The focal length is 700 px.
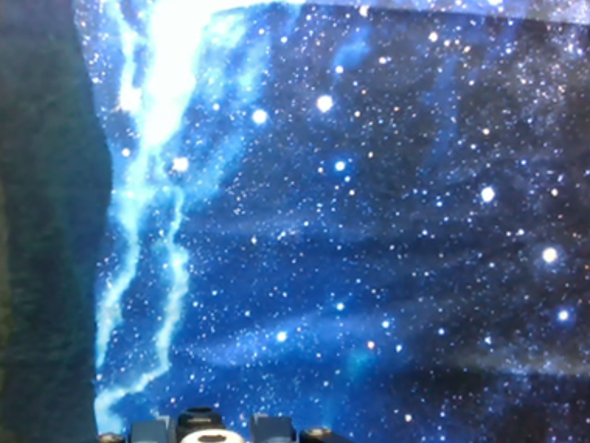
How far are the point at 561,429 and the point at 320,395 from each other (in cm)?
13.9

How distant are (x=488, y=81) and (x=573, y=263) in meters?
0.113

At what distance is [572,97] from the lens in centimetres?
45.4

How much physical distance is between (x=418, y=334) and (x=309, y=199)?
9.7 cm

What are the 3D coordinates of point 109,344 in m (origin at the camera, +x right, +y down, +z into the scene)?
(-0.099, 0.067, 0.425)

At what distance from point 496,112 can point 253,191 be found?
140 mm

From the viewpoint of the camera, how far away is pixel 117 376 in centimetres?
42.5

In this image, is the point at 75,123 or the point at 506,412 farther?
the point at 506,412

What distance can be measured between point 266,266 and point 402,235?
0.255ft

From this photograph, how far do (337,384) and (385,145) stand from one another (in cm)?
13.6

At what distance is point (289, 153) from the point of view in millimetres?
437

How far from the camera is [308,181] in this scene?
43.8cm

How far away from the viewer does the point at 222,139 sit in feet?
1.420

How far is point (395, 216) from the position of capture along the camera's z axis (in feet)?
1.457

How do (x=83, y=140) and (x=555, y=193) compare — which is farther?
(x=555, y=193)

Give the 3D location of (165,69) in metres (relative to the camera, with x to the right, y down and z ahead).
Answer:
(-0.068, -0.084, 0.428)

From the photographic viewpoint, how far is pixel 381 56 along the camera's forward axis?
440 mm

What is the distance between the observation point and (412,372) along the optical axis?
446 millimetres

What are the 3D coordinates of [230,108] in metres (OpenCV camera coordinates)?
(-0.033, -0.063, 0.433)

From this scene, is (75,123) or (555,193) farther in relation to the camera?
(555,193)

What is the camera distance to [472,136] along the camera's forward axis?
1.469 feet
